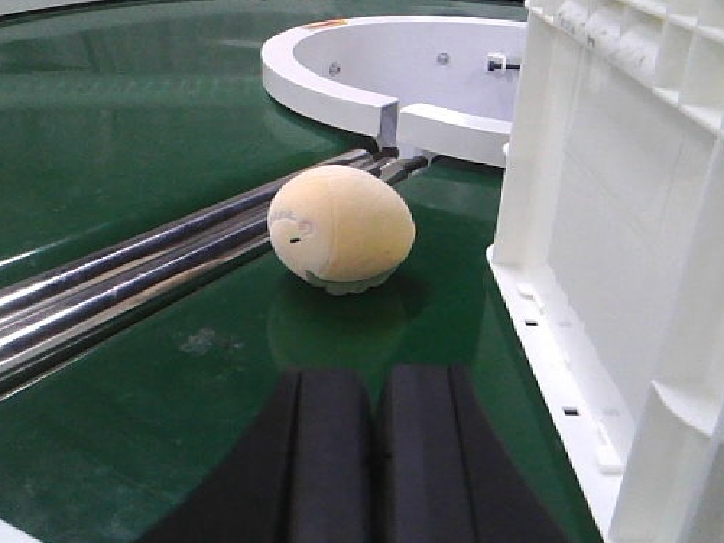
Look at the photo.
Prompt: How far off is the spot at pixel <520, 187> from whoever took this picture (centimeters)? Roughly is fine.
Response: 43 cm or so.

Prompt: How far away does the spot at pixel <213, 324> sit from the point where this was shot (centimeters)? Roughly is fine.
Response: Looks like 40 cm.

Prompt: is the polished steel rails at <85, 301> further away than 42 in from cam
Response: no

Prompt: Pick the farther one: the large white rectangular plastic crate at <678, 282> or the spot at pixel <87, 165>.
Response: The spot at pixel <87, 165> is further away.

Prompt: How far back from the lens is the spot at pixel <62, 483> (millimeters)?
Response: That's 300 mm.

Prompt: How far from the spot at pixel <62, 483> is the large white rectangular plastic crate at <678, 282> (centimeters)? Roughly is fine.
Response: Looks like 25 cm.

